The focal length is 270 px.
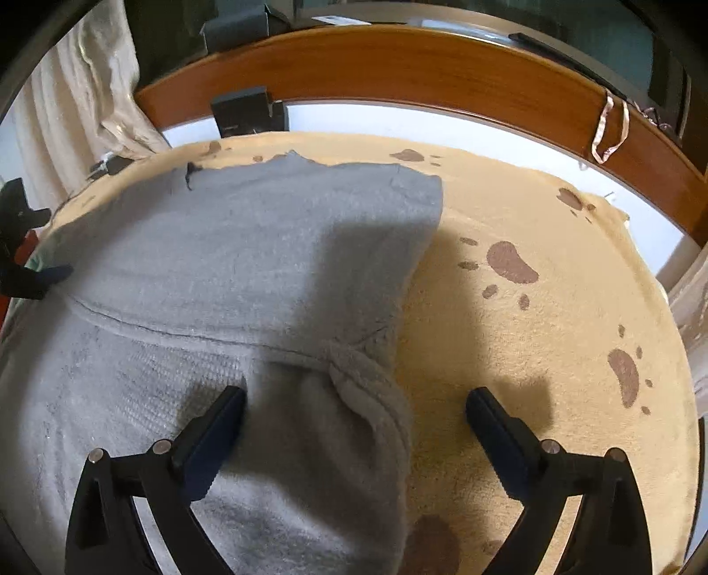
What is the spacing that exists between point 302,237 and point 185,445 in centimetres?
13.5

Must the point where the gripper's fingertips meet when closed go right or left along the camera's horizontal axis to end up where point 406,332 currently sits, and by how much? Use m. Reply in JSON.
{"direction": "right", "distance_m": 0.024}

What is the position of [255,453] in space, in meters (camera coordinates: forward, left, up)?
(0.092, 0.040, -0.055)

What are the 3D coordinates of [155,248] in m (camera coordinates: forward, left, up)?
(0.175, 0.163, 0.052)

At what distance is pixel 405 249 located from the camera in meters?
0.155

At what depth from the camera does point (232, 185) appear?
224 millimetres

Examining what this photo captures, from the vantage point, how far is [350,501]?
0.266ft

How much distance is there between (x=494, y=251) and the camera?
17.2cm

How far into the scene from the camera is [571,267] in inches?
6.50

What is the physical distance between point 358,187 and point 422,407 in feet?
0.533

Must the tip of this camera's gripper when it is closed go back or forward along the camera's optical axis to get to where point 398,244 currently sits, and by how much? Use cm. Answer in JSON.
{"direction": "forward", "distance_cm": 2.8}

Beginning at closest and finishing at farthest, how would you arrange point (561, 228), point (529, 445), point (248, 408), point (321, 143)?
point (529, 445), point (248, 408), point (561, 228), point (321, 143)

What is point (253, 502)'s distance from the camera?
82mm

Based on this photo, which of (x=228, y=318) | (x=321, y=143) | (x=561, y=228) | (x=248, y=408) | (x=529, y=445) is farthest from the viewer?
(x=321, y=143)

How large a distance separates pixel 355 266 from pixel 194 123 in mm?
484

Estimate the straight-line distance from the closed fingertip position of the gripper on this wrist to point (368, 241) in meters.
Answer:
0.085

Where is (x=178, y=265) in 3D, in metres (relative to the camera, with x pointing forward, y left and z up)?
(0.161, 0.125, 0.033)

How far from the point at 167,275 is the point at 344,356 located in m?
0.140

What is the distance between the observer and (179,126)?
1.167 ft

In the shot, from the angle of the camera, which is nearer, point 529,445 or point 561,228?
point 529,445

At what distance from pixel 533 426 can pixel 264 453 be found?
12.1 cm

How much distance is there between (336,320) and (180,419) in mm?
89

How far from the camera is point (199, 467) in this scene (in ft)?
0.213

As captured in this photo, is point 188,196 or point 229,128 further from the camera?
point 229,128

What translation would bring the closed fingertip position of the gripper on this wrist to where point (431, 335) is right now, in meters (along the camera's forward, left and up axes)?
(0.006, -0.036, 0.025)

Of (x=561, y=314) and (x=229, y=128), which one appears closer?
(x=561, y=314)

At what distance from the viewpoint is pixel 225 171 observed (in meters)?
0.249
